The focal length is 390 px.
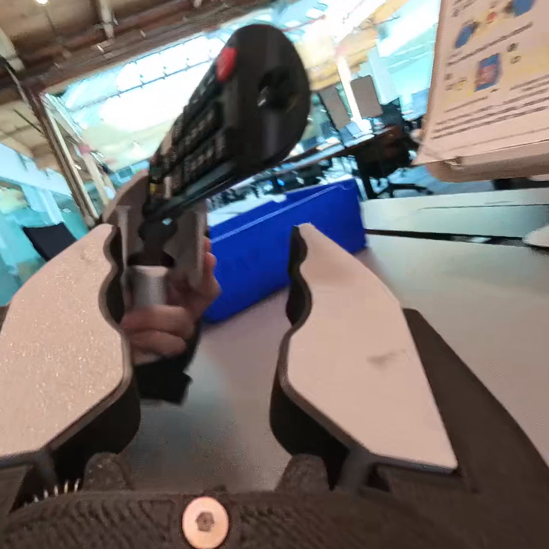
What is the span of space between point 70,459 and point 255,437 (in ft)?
0.747

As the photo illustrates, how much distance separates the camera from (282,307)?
19.47 inches

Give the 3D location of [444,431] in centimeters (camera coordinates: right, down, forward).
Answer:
(2.7, 2.5, 7.3)

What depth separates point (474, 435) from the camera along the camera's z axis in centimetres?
7.3

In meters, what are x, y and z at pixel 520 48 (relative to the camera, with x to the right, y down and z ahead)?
(0.187, -0.180, 0.338)

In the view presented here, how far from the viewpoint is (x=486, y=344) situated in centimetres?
29.8

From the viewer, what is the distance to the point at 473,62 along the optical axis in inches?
14.92

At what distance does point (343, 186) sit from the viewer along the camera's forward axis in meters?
0.601

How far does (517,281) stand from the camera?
36.9 centimetres

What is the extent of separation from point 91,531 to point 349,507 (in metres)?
0.034

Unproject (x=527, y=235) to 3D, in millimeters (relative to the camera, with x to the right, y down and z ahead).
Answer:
(251, -44, 456)

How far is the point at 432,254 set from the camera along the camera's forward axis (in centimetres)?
49.9

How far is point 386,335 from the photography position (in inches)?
3.54

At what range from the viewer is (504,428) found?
76 millimetres
